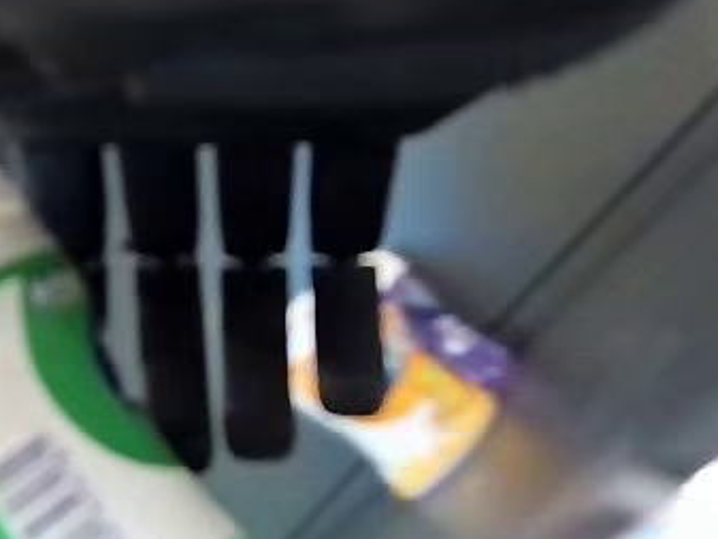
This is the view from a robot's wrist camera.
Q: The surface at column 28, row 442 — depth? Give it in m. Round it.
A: 0.09 metres
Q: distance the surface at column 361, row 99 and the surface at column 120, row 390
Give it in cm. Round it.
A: 7 centimetres
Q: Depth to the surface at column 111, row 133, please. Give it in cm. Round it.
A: 8 centimetres
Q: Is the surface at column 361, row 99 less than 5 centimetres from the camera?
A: no
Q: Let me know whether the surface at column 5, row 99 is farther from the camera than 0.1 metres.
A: no
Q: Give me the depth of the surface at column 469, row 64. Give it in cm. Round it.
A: 7 centimetres
